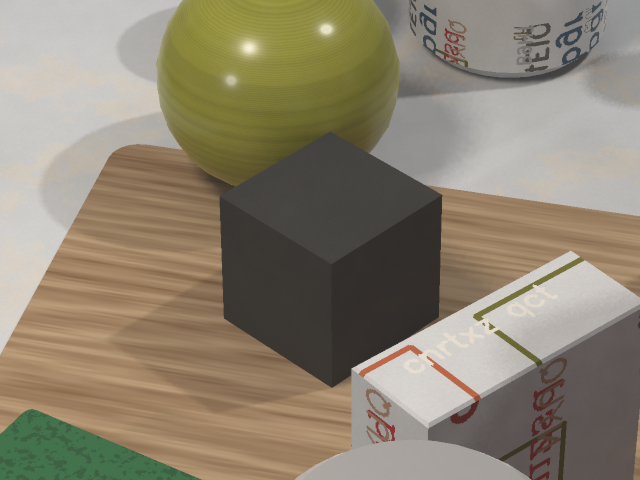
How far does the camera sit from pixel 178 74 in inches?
32.01

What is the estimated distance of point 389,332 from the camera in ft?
2.556

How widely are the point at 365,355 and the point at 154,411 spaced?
0.066m

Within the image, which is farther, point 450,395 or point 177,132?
point 177,132

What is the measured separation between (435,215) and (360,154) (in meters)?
0.032

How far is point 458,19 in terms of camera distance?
887 millimetres

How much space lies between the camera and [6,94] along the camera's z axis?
2.938ft

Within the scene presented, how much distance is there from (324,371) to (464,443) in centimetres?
13.8

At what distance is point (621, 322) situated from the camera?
65.5 centimetres

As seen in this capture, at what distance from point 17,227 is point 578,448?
9.42 inches

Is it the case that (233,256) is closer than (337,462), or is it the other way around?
(337,462)

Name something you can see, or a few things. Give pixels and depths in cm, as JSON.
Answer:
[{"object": "block", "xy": [330, 257], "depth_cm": 74.4}]

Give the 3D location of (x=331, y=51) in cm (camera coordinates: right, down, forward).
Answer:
(0.4, -5.8, 80.3)

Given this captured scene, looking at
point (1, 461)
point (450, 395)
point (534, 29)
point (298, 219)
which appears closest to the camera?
point (450, 395)

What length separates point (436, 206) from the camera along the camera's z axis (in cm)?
76.8

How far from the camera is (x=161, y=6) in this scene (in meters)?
0.940

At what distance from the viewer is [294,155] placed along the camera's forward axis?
2.571 ft

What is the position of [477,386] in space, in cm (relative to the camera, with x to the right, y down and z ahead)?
(3.9, 3.6, 63.3)
